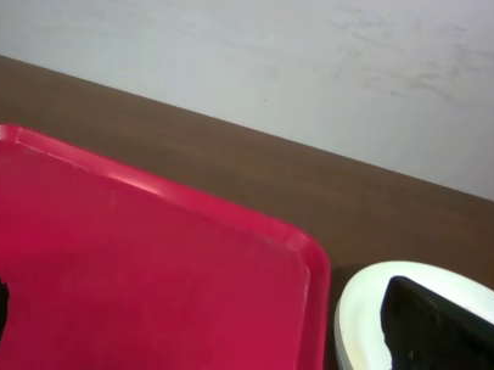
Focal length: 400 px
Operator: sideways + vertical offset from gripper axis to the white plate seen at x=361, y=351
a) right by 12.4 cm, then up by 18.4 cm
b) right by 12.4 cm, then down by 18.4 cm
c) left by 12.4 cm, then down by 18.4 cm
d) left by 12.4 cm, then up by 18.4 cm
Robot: b
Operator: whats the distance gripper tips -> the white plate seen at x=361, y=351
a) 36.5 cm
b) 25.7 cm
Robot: b
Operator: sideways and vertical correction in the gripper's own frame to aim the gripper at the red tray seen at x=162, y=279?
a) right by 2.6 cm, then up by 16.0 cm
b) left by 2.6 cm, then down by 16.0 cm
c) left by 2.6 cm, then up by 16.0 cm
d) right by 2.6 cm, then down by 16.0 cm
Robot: b
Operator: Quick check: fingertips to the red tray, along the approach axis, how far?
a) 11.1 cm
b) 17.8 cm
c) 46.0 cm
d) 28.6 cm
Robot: b
